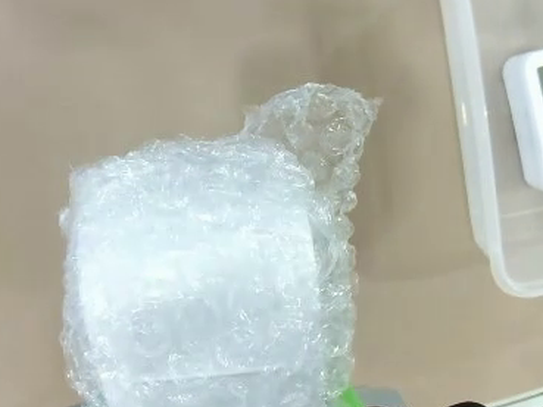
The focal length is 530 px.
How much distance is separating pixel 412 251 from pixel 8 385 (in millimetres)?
461

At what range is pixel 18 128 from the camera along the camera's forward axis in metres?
0.477

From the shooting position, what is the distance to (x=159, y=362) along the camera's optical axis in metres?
0.095

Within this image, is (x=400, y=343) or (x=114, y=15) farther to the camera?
(x=400, y=343)

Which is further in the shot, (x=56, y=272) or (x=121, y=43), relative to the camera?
(x=56, y=272)

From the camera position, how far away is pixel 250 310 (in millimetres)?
97

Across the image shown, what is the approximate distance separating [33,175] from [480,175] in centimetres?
40.9

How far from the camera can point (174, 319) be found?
9.5 centimetres

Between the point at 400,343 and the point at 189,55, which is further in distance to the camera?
the point at 400,343

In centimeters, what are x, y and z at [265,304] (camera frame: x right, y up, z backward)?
(-0.1, -1.9, -9.7)

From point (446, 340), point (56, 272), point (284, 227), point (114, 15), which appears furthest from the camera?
point (446, 340)

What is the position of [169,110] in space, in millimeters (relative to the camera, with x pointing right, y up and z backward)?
(-93, 86, -483)

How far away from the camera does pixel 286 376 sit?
0.100 meters

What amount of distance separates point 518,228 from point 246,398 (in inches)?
19.65

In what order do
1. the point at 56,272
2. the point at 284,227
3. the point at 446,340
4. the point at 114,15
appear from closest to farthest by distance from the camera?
the point at 284,227 < the point at 114,15 < the point at 56,272 < the point at 446,340

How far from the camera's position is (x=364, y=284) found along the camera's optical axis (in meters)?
0.522

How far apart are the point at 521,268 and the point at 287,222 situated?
1.455 ft

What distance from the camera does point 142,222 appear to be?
3.85 inches

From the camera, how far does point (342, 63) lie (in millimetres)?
484

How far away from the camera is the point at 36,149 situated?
1.580 feet

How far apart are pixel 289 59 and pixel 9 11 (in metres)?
0.278

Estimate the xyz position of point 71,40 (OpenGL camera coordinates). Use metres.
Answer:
(-0.187, 0.156, -0.466)
